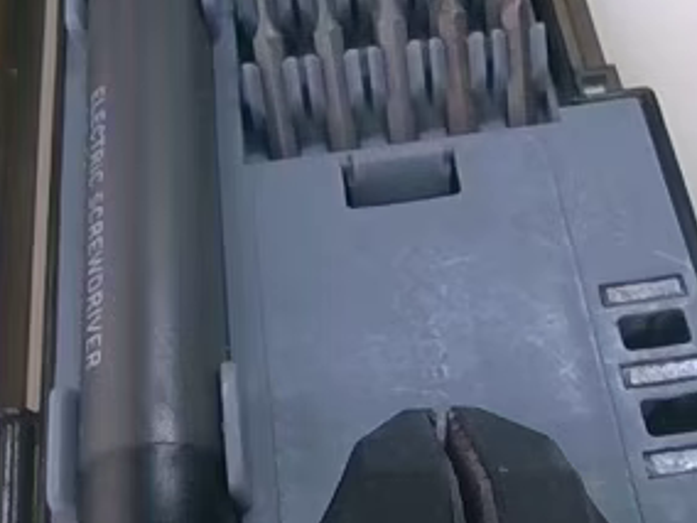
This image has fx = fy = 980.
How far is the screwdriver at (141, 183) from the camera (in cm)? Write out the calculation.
Actual size ~ 1.5 cm
Edge pixels: (89, 185), (217, 182)
Size in the image = sqrt((217 - 89)**2 + (185 - 182)**2) = 128 px
Distance = focal length * actual size / size in the image = 980 * 1.5 / 128 = 11.5 cm
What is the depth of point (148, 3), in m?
0.129
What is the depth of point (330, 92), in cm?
12.9
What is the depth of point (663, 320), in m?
0.110
